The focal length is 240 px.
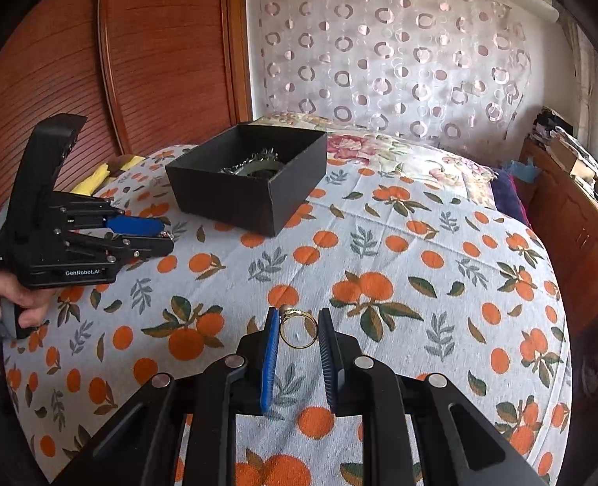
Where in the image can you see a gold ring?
[299, 331]

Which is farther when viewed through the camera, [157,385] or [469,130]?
[469,130]

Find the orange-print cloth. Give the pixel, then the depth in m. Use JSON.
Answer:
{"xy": [418, 266], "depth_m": 0.181}

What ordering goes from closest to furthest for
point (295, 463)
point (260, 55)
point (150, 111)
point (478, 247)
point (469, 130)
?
1. point (295, 463)
2. point (478, 247)
3. point (150, 111)
4. point (469, 130)
5. point (260, 55)

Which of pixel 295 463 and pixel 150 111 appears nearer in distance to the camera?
pixel 295 463

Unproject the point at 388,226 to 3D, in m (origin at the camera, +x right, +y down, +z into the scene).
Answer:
(0.084, -0.016, 0.217)

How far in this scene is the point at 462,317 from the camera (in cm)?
14.4

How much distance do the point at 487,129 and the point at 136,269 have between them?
7.289 feet

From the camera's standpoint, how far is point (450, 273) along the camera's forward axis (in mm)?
174

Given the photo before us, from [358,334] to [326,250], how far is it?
7.6cm

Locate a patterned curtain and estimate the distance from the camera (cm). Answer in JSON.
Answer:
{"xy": [398, 62], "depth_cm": 136.3}

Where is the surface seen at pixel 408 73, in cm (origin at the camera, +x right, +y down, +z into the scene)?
(83.8, -133.0, 139.3)

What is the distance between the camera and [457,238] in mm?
204

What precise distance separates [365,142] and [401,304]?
1.109 m

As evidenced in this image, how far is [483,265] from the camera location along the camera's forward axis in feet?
0.583

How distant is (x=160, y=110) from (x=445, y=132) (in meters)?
1.961

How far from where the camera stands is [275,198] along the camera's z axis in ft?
0.606

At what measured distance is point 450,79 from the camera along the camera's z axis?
1.254 meters

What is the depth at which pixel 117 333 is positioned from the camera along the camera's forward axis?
139mm

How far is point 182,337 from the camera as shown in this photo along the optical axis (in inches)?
5.58
